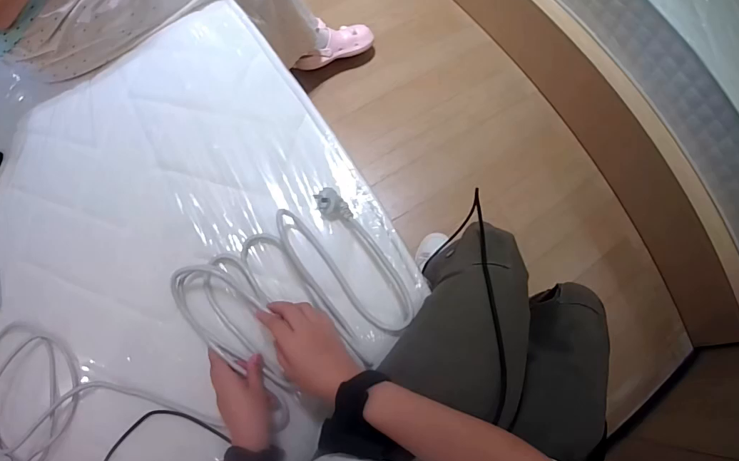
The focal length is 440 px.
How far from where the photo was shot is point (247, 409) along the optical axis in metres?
0.44

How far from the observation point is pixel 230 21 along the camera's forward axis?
2.196 feet

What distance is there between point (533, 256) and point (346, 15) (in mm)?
1020

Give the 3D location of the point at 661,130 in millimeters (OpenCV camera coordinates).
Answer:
(716, -228, 859)

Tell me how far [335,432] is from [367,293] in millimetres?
179

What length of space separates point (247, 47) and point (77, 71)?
0.32 meters

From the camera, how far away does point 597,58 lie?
35.84 inches

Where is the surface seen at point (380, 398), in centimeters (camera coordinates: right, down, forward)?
(1.6, 16.0, 40.0)

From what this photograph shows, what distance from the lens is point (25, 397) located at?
47.1cm

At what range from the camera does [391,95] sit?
45.72 inches

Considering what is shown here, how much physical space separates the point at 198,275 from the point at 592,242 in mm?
906

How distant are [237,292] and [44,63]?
1.799 feet

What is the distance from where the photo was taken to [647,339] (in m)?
0.95

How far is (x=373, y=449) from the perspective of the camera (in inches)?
15.82

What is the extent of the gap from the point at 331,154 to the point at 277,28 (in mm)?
472

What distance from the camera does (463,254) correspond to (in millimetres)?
535

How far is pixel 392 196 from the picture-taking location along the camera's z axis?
1065 mm

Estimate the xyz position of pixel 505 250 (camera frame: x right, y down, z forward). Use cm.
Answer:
(17.1, 2.4, 52.9)
